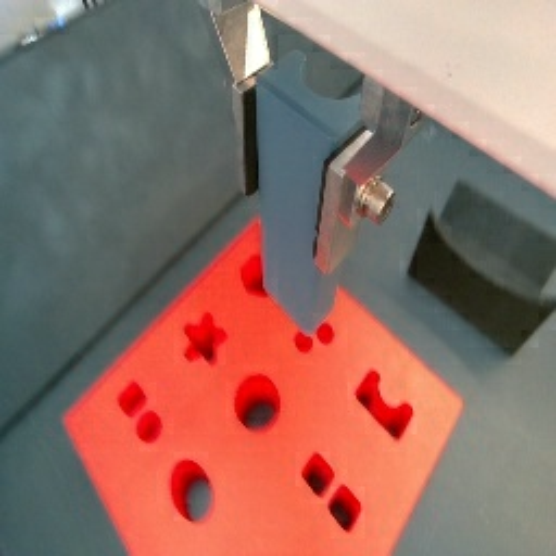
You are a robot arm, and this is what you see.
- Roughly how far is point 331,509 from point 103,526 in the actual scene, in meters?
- 0.192 m.
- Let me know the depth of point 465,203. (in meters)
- 0.396 m.
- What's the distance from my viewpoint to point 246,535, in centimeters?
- 23.5 cm.
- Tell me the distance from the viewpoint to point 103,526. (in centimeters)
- 28.6 cm.
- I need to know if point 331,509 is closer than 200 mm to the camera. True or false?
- False.
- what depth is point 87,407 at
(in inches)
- 11.0 in.
